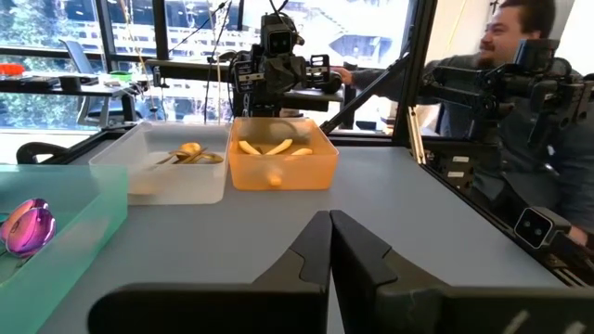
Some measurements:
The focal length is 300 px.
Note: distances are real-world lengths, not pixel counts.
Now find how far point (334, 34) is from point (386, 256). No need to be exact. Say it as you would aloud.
Three hundred forty-two centimetres.
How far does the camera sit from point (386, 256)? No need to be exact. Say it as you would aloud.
Seven centimetres.
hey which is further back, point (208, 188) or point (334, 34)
Point (334, 34).
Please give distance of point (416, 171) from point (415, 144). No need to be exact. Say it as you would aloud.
Nine centimetres.
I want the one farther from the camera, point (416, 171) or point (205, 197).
Point (416, 171).
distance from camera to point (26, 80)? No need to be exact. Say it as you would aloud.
One hundred seventy-one centimetres.
